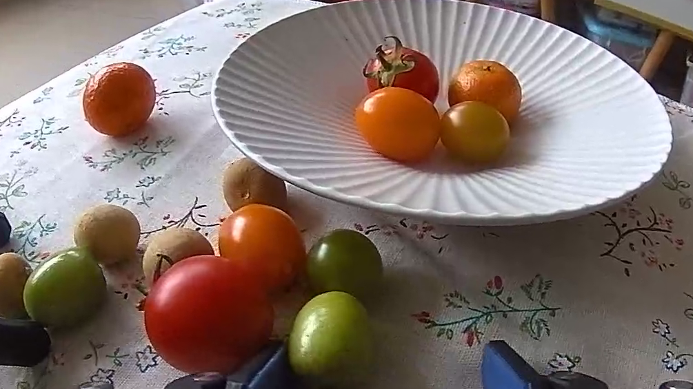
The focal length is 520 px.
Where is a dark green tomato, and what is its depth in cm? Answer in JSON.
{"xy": [343, 261], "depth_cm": 16.7}
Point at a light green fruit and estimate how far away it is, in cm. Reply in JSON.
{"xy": [333, 344], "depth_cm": 14.0}
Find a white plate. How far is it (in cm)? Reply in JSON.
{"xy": [596, 155], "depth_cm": 20.6}
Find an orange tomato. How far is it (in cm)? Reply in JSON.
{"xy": [260, 244], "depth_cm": 16.8}
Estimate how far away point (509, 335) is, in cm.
16.8
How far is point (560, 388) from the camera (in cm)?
9.1
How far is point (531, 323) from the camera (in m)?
0.174
